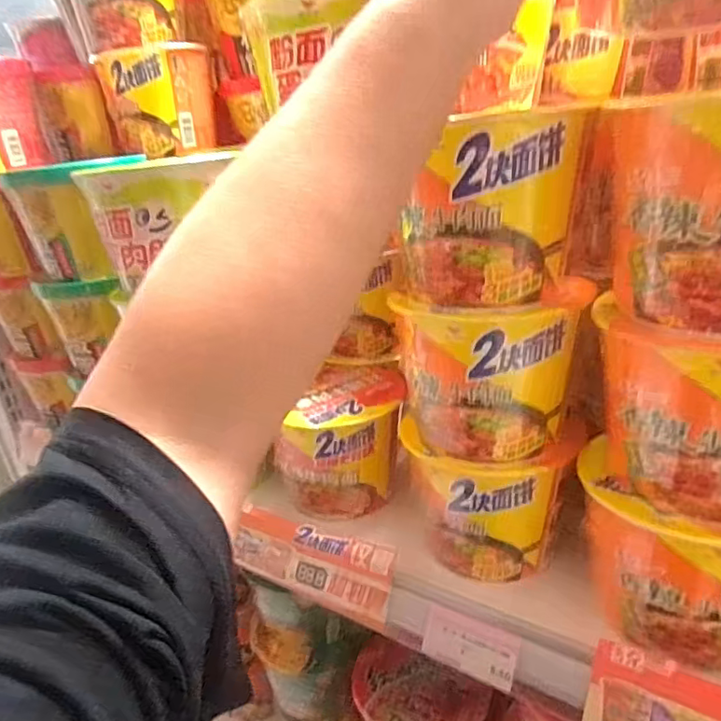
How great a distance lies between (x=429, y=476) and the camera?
434mm

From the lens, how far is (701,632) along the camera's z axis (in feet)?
1.144

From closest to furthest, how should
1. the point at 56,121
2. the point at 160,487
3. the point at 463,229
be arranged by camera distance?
1. the point at 160,487
2. the point at 463,229
3. the point at 56,121

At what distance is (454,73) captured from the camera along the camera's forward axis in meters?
0.267

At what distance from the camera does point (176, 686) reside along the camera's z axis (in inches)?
7.50

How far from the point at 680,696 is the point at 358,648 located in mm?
325

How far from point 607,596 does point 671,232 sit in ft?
0.809

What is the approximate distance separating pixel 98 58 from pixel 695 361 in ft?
2.105

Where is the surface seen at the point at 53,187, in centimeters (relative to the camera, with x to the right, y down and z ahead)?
(-29.7, -16.5, 54.5)

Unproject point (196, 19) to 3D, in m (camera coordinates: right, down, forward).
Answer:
(-0.202, -0.413, 0.711)

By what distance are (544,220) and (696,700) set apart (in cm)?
30.0

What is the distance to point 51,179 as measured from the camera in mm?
541

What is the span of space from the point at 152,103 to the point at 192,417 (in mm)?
544

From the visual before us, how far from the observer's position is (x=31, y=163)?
656mm

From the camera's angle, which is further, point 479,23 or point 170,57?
point 170,57

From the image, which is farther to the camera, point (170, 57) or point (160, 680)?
point (170, 57)

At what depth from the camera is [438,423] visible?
0.406 metres

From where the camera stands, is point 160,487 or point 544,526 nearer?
point 160,487

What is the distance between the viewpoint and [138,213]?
0.458 metres

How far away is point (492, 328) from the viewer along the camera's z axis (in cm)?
35.8

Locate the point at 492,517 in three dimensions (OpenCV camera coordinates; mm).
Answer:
(95, 115, 416)

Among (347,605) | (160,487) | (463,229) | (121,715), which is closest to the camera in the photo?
(121,715)

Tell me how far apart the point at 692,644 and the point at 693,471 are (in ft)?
0.395
